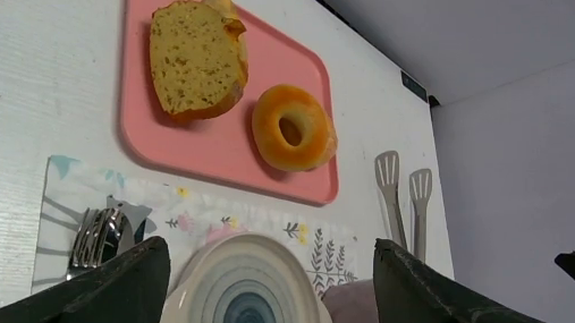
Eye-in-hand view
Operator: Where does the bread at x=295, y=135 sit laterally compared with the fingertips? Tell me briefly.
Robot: My estimate is 15 mm to the right.
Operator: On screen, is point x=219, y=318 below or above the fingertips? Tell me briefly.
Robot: In the 2D image, point x=219, y=318 is below the fingertips.
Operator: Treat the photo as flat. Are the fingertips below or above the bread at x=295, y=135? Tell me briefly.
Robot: The fingertips appear below the bread at x=295, y=135 in the photo.
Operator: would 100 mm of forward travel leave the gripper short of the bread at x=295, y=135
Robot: Yes.
